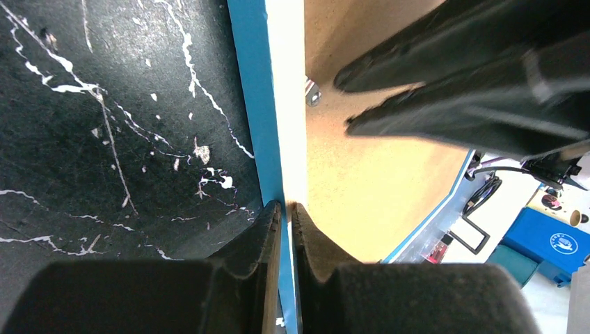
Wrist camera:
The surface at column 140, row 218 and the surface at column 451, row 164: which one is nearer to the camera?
the surface at column 140, row 218

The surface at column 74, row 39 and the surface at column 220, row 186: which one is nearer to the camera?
the surface at column 74, row 39

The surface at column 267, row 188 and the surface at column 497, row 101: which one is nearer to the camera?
the surface at column 497, row 101

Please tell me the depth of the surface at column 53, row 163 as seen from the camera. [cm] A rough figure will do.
approx. 8 cm

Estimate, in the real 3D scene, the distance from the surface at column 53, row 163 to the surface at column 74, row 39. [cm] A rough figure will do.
approx. 3 cm

